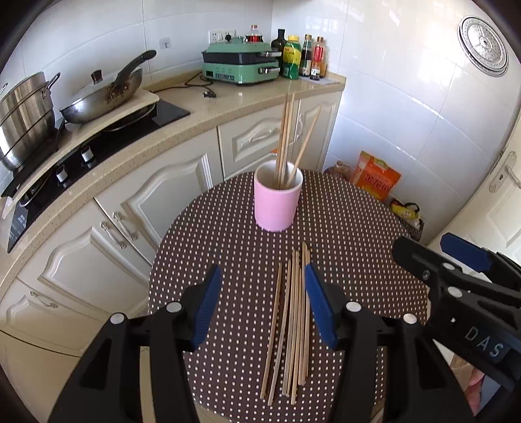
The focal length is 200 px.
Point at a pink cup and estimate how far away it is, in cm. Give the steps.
Location: (275, 206)
Edge pixels: (254, 191), (297, 202)
Span in pixels = sqrt((297 - 254)^2 + (202 - 191)^2) = 44 px
Real span: about 8.0 cm
Distance from the camera = focal length * real span / span in pixels = 200 * 8.0 / 44 = 36.4 cm
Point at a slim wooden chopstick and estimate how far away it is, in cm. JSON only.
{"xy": [279, 275], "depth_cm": 34.3}
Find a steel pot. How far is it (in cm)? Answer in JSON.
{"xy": [125, 84], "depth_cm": 38.6}
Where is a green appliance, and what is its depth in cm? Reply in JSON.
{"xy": [236, 61], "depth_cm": 61.2}
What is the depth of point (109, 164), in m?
0.396
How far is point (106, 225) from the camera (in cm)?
45.8
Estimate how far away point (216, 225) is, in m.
0.408
